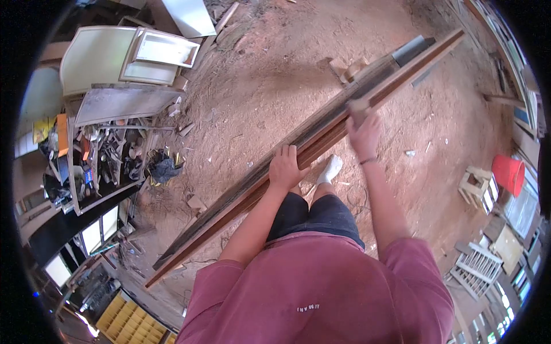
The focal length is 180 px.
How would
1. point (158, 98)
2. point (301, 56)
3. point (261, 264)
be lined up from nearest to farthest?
point (261, 264), point (158, 98), point (301, 56)

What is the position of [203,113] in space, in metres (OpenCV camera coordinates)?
(-0.641, -0.520, 1.263)

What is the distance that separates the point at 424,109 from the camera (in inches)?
42.44

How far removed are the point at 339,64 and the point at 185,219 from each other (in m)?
1.953

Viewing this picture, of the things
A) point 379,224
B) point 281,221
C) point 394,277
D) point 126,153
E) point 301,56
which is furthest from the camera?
point 126,153

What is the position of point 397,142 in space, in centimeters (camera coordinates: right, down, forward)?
(95.2, -28.7, 122.3)

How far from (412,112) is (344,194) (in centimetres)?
94.3

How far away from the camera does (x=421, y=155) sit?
47.43 inches

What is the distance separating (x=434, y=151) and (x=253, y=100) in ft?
5.434

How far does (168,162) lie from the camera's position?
1.383 metres

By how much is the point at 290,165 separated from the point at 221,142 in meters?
0.996

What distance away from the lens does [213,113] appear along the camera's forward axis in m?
1.270

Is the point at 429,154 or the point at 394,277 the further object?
the point at 429,154

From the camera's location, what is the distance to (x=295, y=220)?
2.025 ft

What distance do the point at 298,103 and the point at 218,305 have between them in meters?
1.253

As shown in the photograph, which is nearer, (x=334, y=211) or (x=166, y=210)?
(x=334, y=211)

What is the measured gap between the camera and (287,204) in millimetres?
714

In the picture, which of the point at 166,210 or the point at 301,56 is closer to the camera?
the point at 301,56

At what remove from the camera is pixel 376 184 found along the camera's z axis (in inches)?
16.94

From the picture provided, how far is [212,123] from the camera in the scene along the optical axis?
1.292m

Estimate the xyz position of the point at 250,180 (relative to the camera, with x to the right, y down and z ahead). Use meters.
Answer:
(-0.117, 0.012, 0.635)

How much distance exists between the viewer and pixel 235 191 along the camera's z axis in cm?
65.4

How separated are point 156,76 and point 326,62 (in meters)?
1.382
